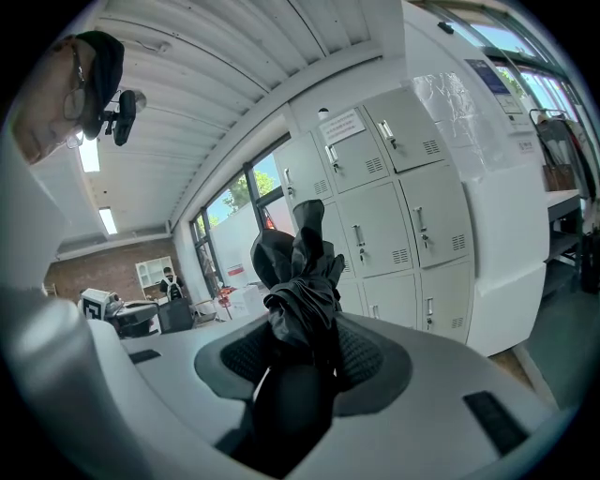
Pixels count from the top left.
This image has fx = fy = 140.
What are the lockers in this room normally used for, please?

Storing belongings securely

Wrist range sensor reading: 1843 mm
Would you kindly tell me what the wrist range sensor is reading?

The wrist range sensor is reading 1843 mm.

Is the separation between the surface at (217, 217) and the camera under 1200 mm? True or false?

False.

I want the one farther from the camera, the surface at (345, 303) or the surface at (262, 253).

The surface at (345, 303).

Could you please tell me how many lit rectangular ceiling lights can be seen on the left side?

There are two lit rectangular ceiling lights.

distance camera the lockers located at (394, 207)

597 mm.

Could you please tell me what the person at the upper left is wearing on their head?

A dark cap

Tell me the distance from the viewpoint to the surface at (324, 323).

95 mm.

